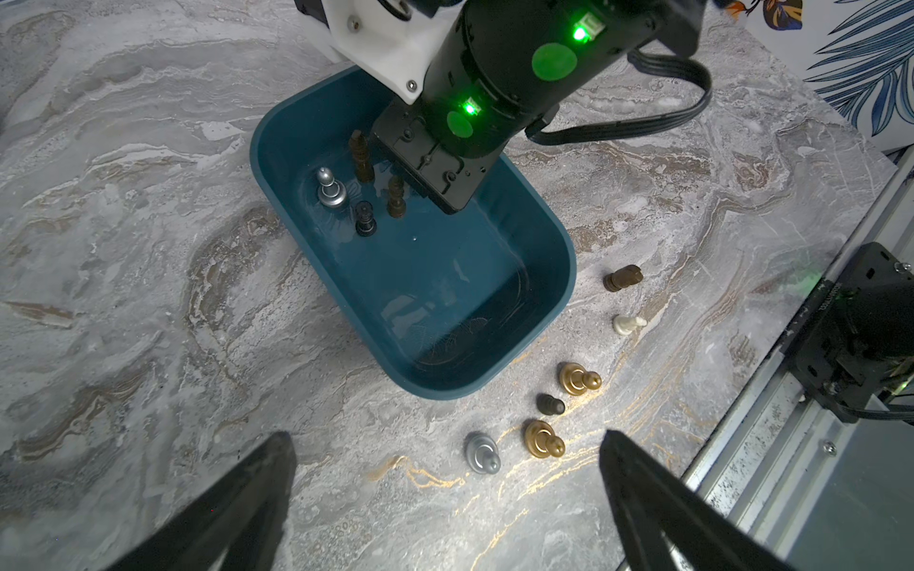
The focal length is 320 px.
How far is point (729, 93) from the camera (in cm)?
40.3
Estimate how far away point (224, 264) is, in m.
0.265
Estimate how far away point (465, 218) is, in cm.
30.2
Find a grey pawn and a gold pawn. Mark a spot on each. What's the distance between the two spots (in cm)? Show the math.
Grey pawn: at (482, 452), depth ≈ 23.5 cm
Gold pawn: at (543, 439), depth ≈ 24.7 cm
Gap in the image plane ≈ 4.9 cm
Depth gap = 24.7 − 23.5 = 1.2 cm
Distance = √(gap in the image plane² + depth gap²) = √(4.9² + 1.2²) = 5.0 cm
